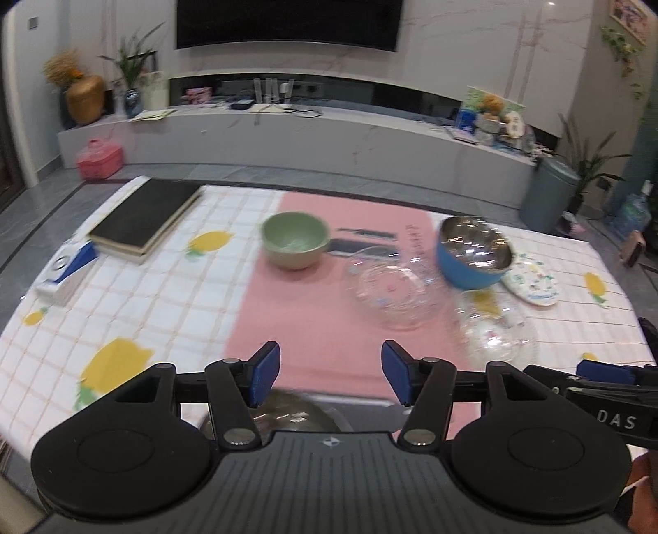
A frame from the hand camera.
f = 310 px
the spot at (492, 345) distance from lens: 0.36 m
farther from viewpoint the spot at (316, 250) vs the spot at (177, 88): The spot at (177, 88)
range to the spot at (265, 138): 1.43 m
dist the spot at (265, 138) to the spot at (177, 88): 0.76 m
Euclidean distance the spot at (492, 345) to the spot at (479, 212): 1.29 m
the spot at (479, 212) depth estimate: 1.44 m
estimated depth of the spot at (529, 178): 1.40 m
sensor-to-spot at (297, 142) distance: 1.44 m
